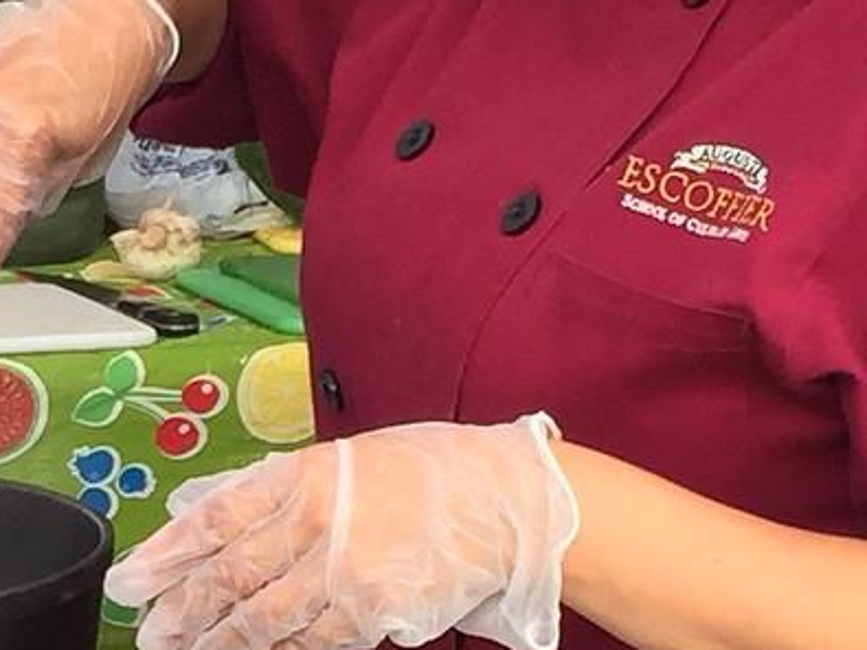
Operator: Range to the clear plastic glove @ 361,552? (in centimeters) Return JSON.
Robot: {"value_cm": 134.6}
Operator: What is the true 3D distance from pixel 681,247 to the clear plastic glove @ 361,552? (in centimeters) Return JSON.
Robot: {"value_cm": 21.2}
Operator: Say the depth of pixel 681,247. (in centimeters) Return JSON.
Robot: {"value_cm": 145.2}
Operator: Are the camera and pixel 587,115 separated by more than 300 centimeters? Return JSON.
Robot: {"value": false}
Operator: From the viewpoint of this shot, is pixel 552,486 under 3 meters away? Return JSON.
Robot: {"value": true}
